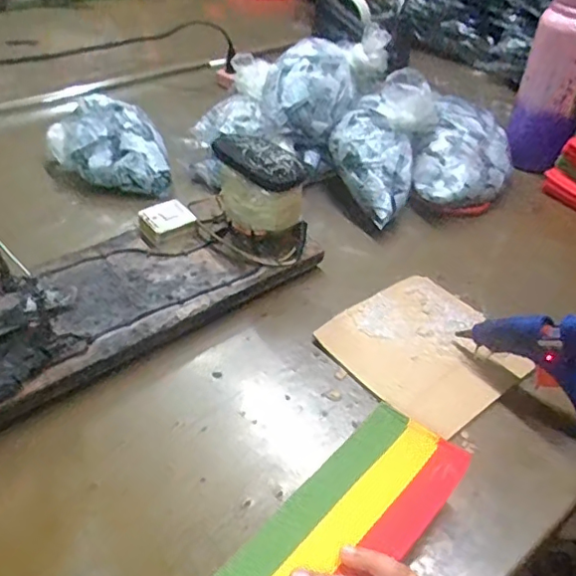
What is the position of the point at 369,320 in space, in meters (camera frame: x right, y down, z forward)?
(0.080, 0.032, 0.549)

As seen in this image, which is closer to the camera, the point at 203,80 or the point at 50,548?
the point at 50,548

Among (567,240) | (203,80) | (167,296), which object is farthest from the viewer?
(203,80)

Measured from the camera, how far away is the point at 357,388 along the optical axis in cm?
49.5

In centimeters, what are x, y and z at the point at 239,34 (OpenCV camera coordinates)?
(-12.6, -66.1, 151.0)

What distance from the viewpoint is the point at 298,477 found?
0.425 m

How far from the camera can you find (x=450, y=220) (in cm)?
72.0

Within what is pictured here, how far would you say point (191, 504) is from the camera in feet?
1.351

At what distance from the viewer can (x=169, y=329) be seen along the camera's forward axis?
1.677 ft

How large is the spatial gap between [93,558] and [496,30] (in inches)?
42.04

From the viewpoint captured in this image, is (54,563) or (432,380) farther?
(432,380)

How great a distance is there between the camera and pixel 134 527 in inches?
15.56

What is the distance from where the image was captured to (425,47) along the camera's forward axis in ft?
3.972

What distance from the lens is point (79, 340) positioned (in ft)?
1.585

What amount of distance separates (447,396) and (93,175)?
50.2 centimetres

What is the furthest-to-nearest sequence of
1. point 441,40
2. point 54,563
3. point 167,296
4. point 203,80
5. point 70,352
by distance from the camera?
point 441,40
point 203,80
point 167,296
point 70,352
point 54,563

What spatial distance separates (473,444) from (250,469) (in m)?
0.182

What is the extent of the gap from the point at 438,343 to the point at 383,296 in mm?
78

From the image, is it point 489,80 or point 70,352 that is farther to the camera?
point 489,80

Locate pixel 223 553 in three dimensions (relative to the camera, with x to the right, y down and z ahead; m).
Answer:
(-0.044, 0.182, 0.385)

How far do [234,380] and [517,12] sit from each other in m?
0.870

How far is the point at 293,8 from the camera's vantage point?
130.4cm

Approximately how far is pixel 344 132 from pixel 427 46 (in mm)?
635
